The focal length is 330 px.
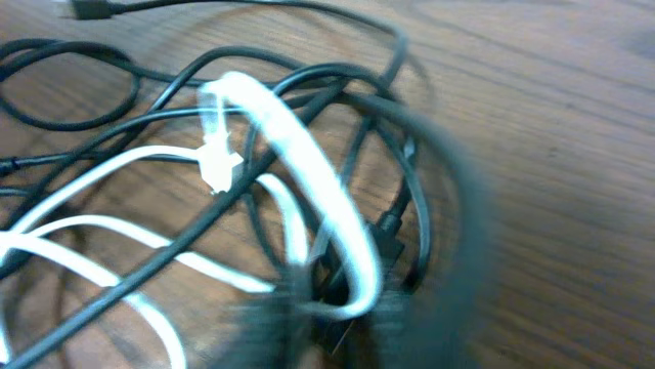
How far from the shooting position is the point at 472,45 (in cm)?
18.7

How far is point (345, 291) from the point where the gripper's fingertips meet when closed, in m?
0.02

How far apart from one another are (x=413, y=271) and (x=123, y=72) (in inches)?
7.66

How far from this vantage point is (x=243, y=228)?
13.5 centimetres

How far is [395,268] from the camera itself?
4.76 inches

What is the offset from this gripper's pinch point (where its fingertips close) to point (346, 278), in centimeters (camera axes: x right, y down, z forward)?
(0.8, -0.3, 1.7)

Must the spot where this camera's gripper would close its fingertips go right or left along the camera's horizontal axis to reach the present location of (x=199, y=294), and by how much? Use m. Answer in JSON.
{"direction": "left", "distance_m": 0.046}

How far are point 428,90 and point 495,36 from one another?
0.204 ft

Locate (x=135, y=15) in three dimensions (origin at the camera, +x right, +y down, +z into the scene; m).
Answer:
(-0.130, -0.115, 0.227)

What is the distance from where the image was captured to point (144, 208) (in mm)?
143

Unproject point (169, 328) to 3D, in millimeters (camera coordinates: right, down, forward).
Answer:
(-55, 51, 116)

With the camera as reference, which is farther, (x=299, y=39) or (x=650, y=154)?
(x=299, y=39)

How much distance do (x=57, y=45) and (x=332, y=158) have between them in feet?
0.61

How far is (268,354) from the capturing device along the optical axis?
6.3 cm

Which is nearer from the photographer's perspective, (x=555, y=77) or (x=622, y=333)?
(x=622, y=333)

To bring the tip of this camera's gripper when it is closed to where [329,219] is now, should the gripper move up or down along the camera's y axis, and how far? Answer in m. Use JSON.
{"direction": "up", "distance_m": 0.021}

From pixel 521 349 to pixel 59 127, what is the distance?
225 mm

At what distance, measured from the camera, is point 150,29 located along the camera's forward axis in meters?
0.22

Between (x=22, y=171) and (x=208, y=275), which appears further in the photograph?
(x=22, y=171)

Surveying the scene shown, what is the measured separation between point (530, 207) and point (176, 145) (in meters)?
0.16

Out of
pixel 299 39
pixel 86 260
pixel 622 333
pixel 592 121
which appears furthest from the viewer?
pixel 299 39

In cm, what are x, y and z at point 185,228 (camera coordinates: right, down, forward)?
(-5.7, 1.9, 13.7)

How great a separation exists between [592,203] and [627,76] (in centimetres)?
8.5

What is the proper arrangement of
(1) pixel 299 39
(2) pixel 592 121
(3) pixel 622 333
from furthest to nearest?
(1) pixel 299 39
(2) pixel 592 121
(3) pixel 622 333

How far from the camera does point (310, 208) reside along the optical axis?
13.5 centimetres

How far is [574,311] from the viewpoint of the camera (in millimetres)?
110

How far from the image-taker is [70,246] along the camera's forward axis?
135 millimetres
